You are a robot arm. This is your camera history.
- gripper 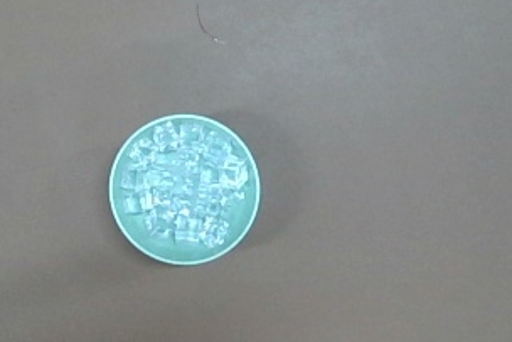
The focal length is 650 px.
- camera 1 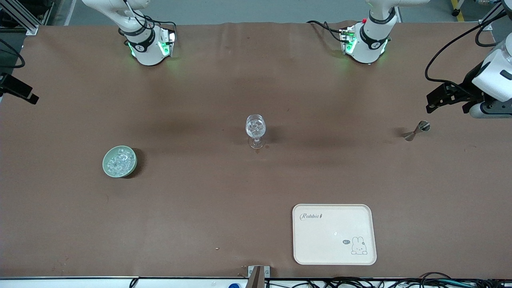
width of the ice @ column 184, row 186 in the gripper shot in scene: 10.8 centimetres
